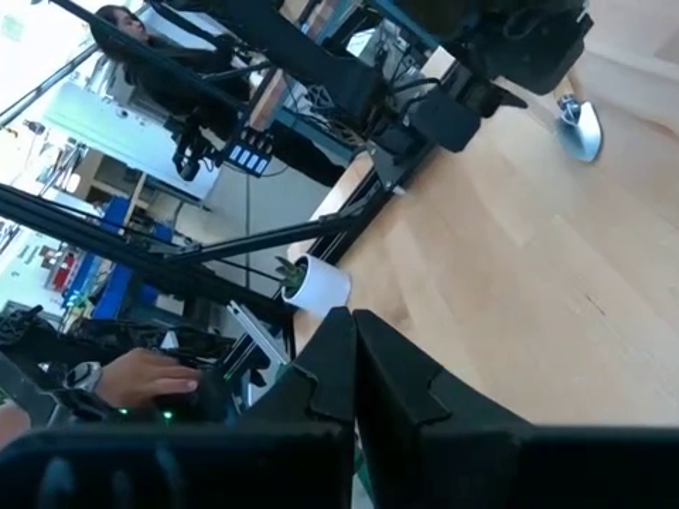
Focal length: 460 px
The spot at pixel 24,286 — depth?
A) 14544 mm B) 8233 mm C) 2638 mm D) 4660 mm
Answer: D
Distance of the spot at pixel 556,337 from the lens?
A) 735 mm B) 370 mm
Answer: B
depth of the spot at pixel 190,105 relative to the spot at pixel 483,167, how much more
A) 766 mm B) 2606 mm C) 4805 mm D) 1413 mm
Answer: D
I'd like the distance from the camera to the spot at pixel 337,293.
A) 264 mm B) 414 mm C) 168 mm D) 650 mm
Answer: D
Please compare the spot at pixel 566,24 and the spot at pixel 459,96 and say which is nearer to the camera.
A) the spot at pixel 566,24 B) the spot at pixel 459,96
Answer: A
